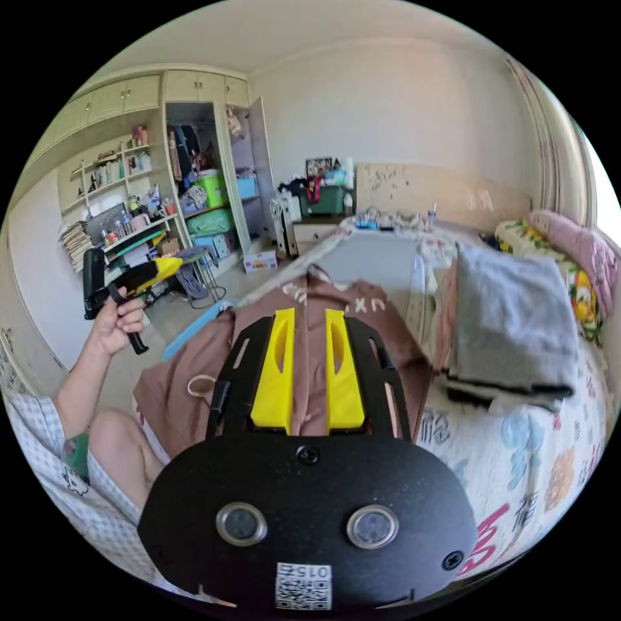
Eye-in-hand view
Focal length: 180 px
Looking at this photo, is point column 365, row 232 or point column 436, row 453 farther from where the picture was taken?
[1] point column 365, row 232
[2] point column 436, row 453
1
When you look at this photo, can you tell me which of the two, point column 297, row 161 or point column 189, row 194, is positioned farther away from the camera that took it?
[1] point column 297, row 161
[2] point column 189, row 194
1
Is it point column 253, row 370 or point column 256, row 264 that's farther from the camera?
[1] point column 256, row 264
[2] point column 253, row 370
1
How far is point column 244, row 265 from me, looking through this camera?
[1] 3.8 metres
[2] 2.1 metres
2
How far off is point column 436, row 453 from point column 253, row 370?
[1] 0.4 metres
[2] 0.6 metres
1
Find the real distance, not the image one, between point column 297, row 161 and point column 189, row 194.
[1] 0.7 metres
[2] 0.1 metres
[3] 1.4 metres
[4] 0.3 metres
3
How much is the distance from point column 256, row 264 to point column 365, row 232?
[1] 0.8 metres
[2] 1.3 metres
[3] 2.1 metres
2
